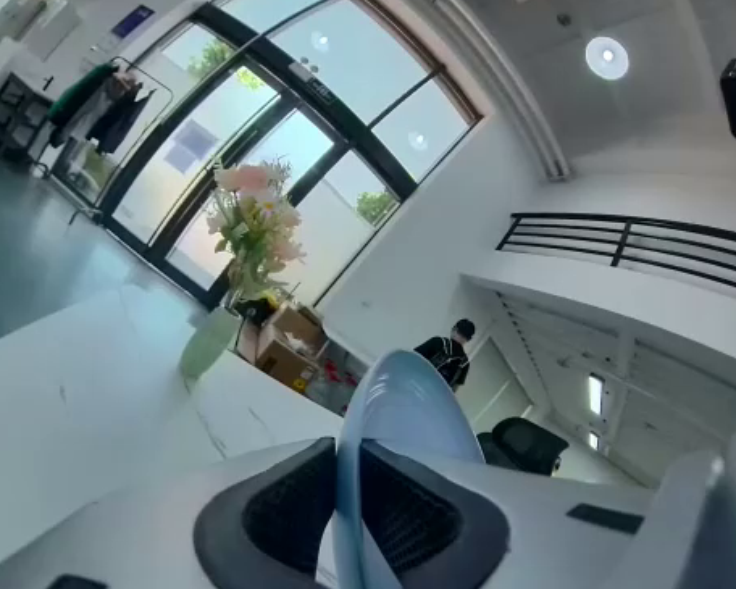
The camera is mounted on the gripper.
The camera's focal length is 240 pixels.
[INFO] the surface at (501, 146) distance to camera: 306.4 cm
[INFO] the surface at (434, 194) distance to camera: 280.8 cm
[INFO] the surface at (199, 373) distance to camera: 32.0 cm
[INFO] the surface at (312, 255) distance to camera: 267.5 cm
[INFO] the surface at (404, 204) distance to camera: 286.2 cm
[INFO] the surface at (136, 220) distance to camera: 180.1 cm
